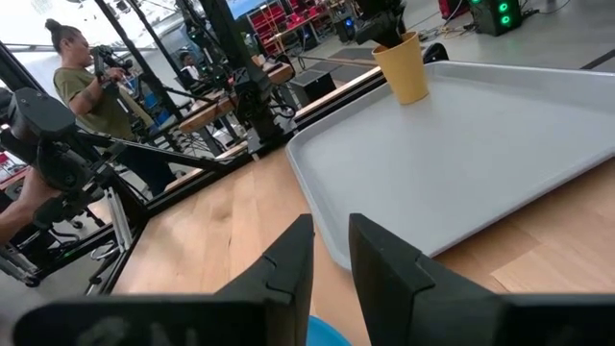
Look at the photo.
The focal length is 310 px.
can u tell if the tray at <432, 164> is left or right of gripper
Answer:
right
how far in front of the tool tip is the tray at <432, 164>, along the approach
Answer:
266 millimeters
